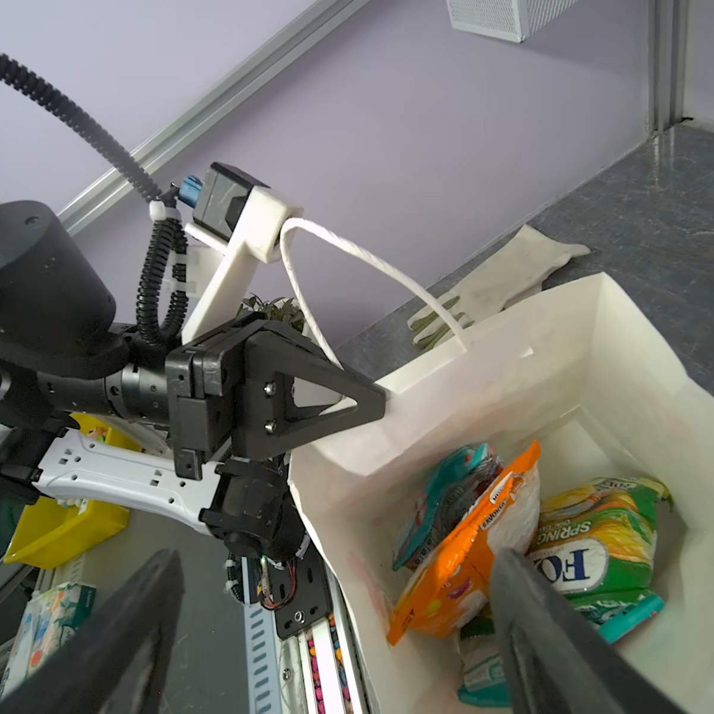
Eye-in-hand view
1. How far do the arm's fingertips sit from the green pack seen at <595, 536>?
24.1 centimetres
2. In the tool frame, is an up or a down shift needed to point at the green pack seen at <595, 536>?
down
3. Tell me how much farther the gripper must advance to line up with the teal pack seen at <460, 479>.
16.7 centimetres
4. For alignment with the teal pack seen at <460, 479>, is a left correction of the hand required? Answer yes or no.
no
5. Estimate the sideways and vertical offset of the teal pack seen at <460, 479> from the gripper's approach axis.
10.0 centimetres right, 13.7 centimetres down
